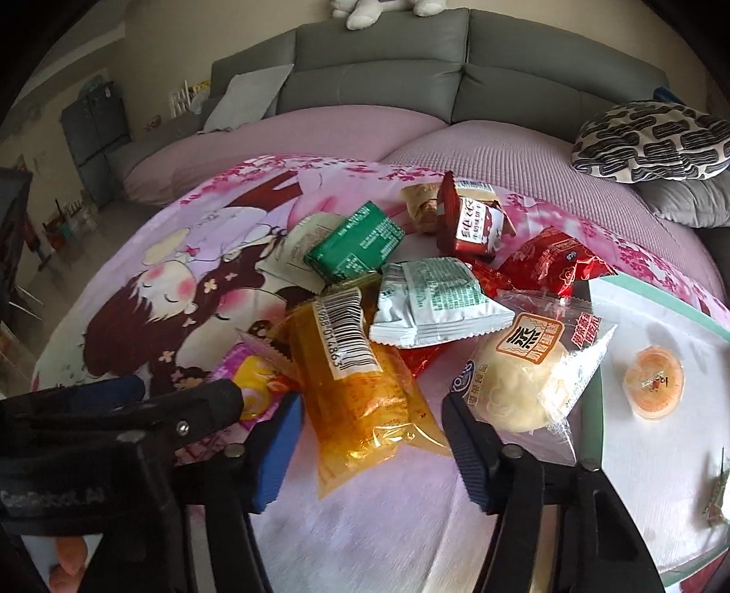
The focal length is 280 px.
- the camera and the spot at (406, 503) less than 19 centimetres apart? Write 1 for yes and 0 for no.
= 1
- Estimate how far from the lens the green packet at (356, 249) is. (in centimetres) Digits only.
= 19
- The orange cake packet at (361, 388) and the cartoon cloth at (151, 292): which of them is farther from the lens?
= cartoon cloth
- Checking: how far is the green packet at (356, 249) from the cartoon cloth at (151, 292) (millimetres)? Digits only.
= 207
